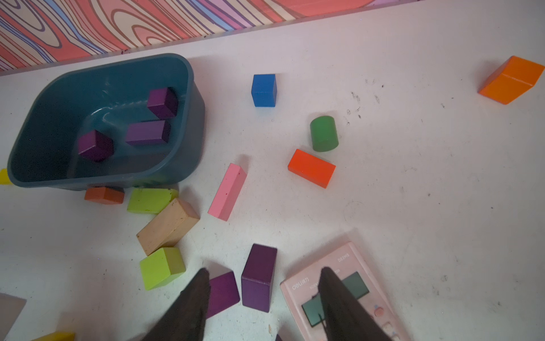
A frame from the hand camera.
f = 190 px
[request] What's the range from the camera to pixel (103,58)?
(a) 0.048 metres (b) 0.203 metres (c) 0.098 metres (d) 0.419 metres
[reply] (d)
[request] What's the range from the camera to the teal storage bin @ (194,126)?
(a) 0.967 metres (b) 0.486 metres (c) 0.245 metres
[reply] (c)
[request] What's the range from the camera to pixel (454,77)?
(a) 0.102 metres (b) 0.159 metres (c) 0.248 metres
[reply] (c)
[request] What's the range from the camera to the purple wedge @ (222,290)?
(a) 0.072 metres (b) 0.331 metres (c) 0.119 metres (d) 0.199 metres
[reply] (d)
[request] What's the range from the camera to the upright purple bar @ (259,277)?
(a) 0.057 metres (b) 0.103 metres (c) 0.186 metres (d) 0.335 metres
[reply] (c)
[request] What's the range from the camera to the pink bar @ (228,192)?
(a) 0.337 metres (b) 0.219 metres
[reply] (b)
[request] Compute the depth of pixel (188,24) in camera coordinates.
(a) 0.373 metres (b) 0.546 metres (c) 0.255 metres
[reply] (a)
[request] Of pixel (317,262) and pixel (358,88), which is a longer way from the camera?
(a) pixel (358,88) (b) pixel (317,262)
[reply] (a)
